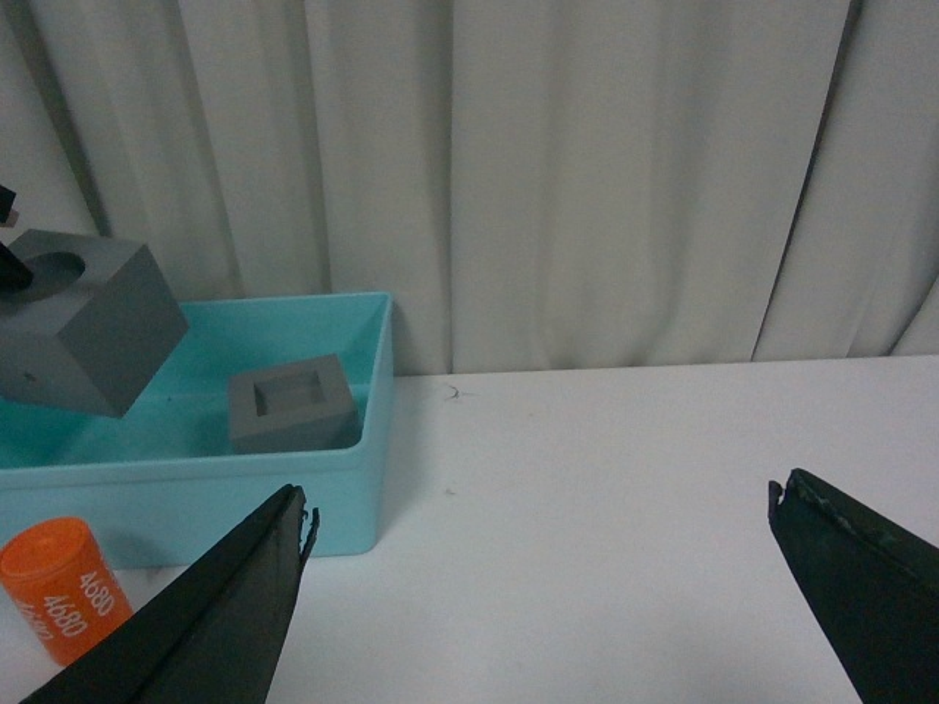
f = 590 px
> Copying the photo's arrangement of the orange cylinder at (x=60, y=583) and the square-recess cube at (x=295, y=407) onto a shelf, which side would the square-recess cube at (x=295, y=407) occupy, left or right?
right
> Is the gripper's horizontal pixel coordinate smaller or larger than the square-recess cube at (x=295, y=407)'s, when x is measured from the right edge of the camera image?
smaller
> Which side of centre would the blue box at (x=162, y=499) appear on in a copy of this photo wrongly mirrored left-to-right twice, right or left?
left
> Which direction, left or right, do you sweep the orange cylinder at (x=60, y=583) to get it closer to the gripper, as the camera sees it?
right
